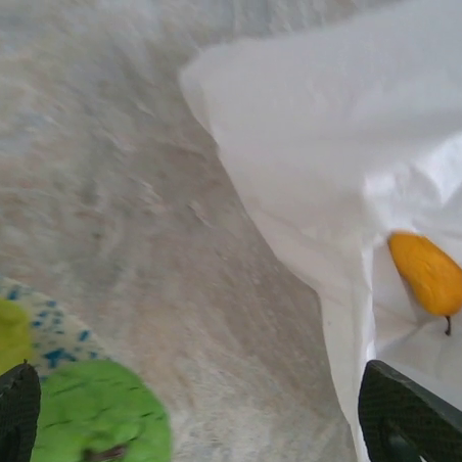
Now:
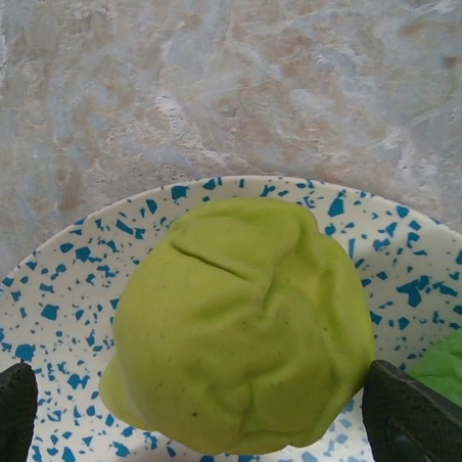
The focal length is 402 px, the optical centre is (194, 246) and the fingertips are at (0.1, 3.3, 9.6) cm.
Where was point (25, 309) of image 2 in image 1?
out of view
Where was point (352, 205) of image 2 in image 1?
[23, 295]
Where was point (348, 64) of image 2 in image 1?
[42, 221]
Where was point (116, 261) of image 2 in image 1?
out of view
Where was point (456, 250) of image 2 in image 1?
[80, 333]
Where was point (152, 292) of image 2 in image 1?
out of view
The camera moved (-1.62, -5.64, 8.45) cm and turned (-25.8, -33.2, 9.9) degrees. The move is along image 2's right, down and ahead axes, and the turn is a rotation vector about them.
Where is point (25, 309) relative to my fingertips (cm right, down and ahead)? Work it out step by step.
Same point in image 1: out of view, so can't triangulate
Depth by eye ≈ 15.2 cm
Right of the camera = (x - centre x) · depth / focal length = (25 - 194) · 15.2 / 402 = -6.4 cm
Down from the camera = (y - centre y) · depth / focal length = (309 - 246) · 15.2 / 402 = 2.4 cm
Offset = (right, down, depth) - fingertips = (-6.4, 2.4, 15.2) - (0.1, 3.3, 9.6) = (-6.5, -0.9, 5.6) cm
Between the fingers? no
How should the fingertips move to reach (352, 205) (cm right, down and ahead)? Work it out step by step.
Same point in image 1: (23, 295)
Lens distortion: small
Corrected for the turn = (23, 295) rotated by (25.8, 33.2, -9.9) degrees = (261, 115)
Disparity in x = 261 - 352 = -91 px
Pixels from centre = 261 - 194 = 67 px
Depth = (focal length · move right - pixels from centre · move ahead) / disparity = (402 · (-1.62) - 67 · 8.45) / (-91) = (-651.24 - 566.15) / (-91) = -1217.39 / (-91) = 13.4 cm
Right of the camera = (x - centre x) · depth / focal length = (352 - 194) · 13.4 / 402 = 5.3 cm
Down from the camera = (y - centre y) · depth / focal length = (205 - 246) · 13.4 / 402 = -1.4 cm
Offset = (right, down, depth) - fingertips = (5.3, -1.4, 13.4) - (0.1, 3.3, 9.6) = (5.2, -4.7, 3.8) cm
Between the fingers? no
